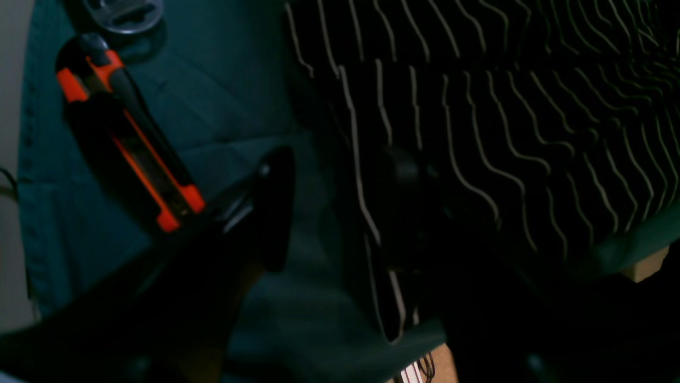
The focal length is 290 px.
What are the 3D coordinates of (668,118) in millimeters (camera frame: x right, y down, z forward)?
(343, -80, 299)

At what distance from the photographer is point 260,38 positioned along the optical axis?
23.0 centimetres

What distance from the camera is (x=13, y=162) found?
0.179m

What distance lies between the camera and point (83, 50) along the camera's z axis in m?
0.186

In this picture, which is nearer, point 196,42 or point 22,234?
point 22,234

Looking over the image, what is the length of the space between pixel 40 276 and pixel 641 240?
479 millimetres

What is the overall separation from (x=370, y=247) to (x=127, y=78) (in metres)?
0.204

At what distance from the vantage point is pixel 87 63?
18.5 centimetres

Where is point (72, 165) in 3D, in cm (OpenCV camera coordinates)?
(-17.8, -1.9, 18.6)

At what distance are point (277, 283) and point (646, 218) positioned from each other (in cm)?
34.7

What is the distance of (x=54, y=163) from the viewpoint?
18.2 cm

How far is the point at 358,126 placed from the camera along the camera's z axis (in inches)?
8.54

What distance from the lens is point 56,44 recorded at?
0.195 metres

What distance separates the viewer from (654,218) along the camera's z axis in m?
0.278

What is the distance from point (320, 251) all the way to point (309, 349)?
67mm

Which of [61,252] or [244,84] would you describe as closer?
[61,252]

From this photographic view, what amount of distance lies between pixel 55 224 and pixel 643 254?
47.6 cm

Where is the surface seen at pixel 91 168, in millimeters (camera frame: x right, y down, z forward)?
(-168, -17, 188)

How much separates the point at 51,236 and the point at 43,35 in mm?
140

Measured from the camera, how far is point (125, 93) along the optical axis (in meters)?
0.187
